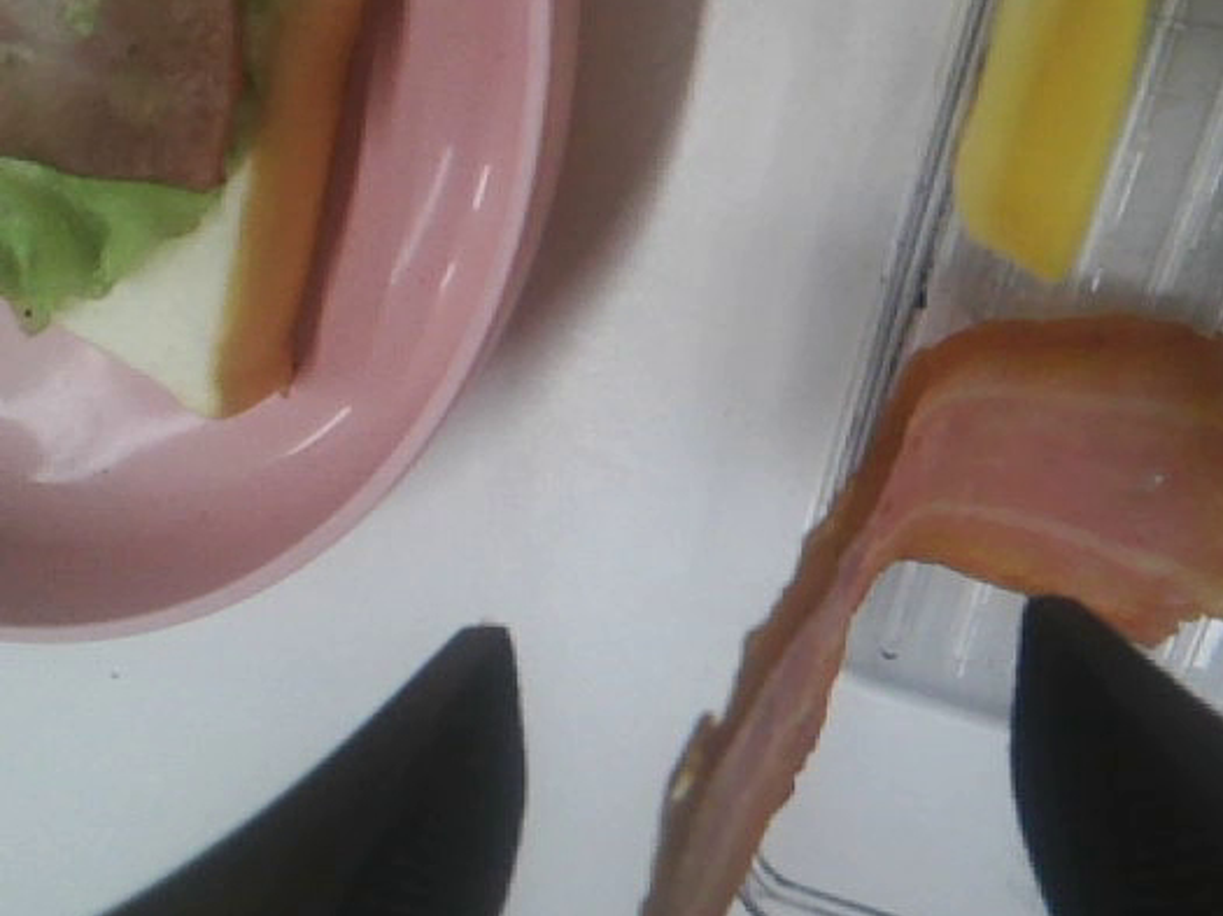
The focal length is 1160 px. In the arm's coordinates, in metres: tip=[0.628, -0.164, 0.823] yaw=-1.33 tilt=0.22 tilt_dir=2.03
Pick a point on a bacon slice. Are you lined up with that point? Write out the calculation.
Bacon slice: at (1063, 458)
Where the gripper would land: (747, 696)
Error right in the image ≈ 0.035 m
Error up in the image ≈ 0.000 m
Image right, in the arm's axes = (cos(yaw), sin(yaw)) = (cos(-1.33), sin(-1.33)) = (0.238, -0.971)
Image up, in the arm's axes = (-sin(yaw), cos(yaw)) = (0.971, 0.238)
Move = error right × image right + error up × image up = 0.035 × (0.238, -0.971) + 0.000 × (0.971, 0.238) = (0.008, -0.034) m
New position = tip + move = (0.628, -0.164) + (0.008, -0.034) = (0.636, -0.198) m
Distance to move = √(0.008² + (-0.034)²) = 0.035 m
Lined up (within 0.02 m)? 0.035 ≥ 0.02, so no
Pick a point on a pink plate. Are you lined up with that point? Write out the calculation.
Pink plate: at (147, 516)
Where the gripper would land: (747, 696)
Error right in the image ≈ -0.114 m
Error up in the image ≈ -0.024 m, ignoring height (the point only appears above the landing spot because of the viewpoint)
Image right, in the arm's axes = (cos(yaw), sin(yaw)) = (cos(-1.33), sin(-1.33)) = (0.238, -0.971)
Image up, in the arm's axes = (-sin(yaw), cos(yaw)) = (0.971, 0.238)
Move = error right × image right + error up × image up = -0.114 × (0.238, -0.971) + (-0.024) × (0.971, 0.238) = (-0.050, 0.105) m
New position = tip + move = (0.628, -0.164) + (-0.050, 0.105) = (0.578, -0.059) m
Distance to move = √((-0.050)² + 0.105²) = 0.116 m
Lined up (within 0.02 m)? 0.116 ≥ 0.02, so no
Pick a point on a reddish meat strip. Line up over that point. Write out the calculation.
Reddish meat strip: at (122, 73)
Where the gripper would land: (747, 696)
Error right in the image ≈ -0.092 m
Error up in the image ≈ 0.052 m
Image right, in the arm's axes = (cos(yaw), sin(yaw)) = (cos(-1.33), sin(-1.33)) = (0.238, -0.971)
Image up, in the arm's axes = (-sin(yaw), cos(yaw)) = (0.971, 0.238)
Move = error right × image right + error up × image up = -0.092 × (0.238, -0.971) + 0.052 × (0.971, 0.238) = (0.029, 0.102) m
New position = tip + move = (0.628, -0.164) + (0.029, 0.102) = (0.657, -0.062) m
Distance to move = √(0.029² + 0.102²) = 0.106 m
Already lined up (within 0.02 m)? 0.106 ≥ 0.02, so no
